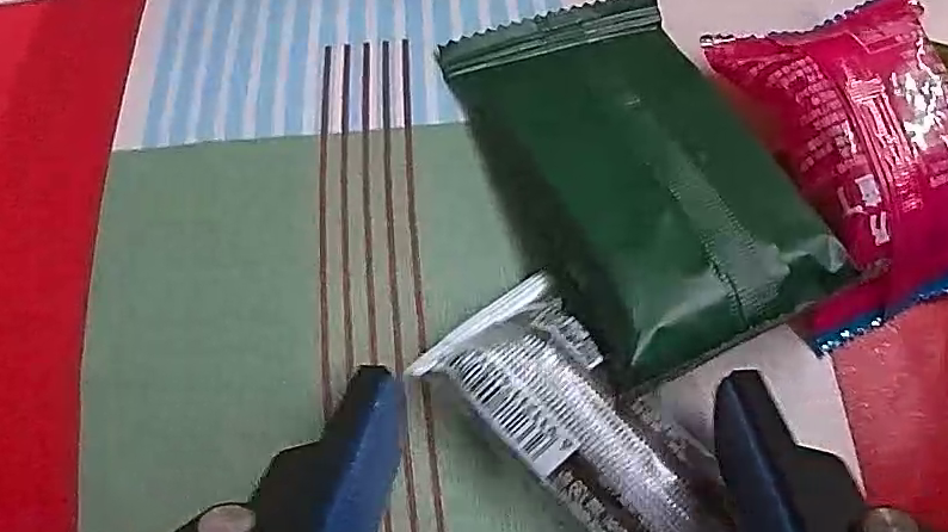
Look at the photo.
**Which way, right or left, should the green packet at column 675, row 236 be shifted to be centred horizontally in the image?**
Left

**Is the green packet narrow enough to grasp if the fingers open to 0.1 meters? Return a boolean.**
True

